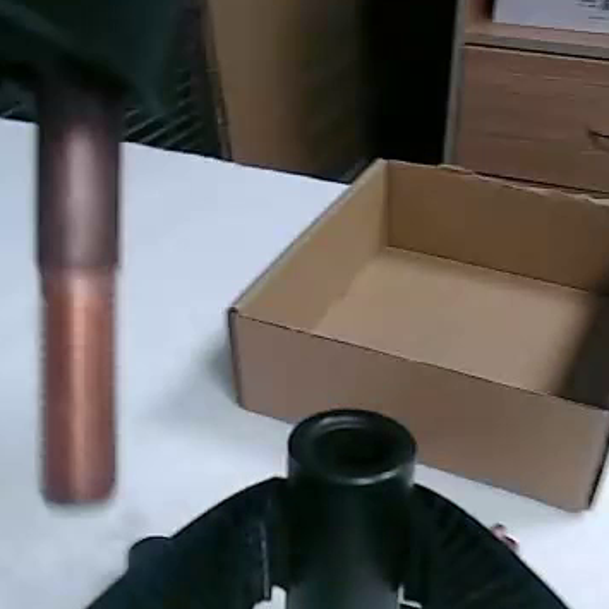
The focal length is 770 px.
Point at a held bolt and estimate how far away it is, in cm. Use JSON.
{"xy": [78, 357], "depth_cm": 9.6}
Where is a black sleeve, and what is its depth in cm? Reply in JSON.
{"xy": [347, 527], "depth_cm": 12.1}
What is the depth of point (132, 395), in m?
0.34
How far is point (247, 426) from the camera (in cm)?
32.4
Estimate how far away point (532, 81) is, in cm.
107.4
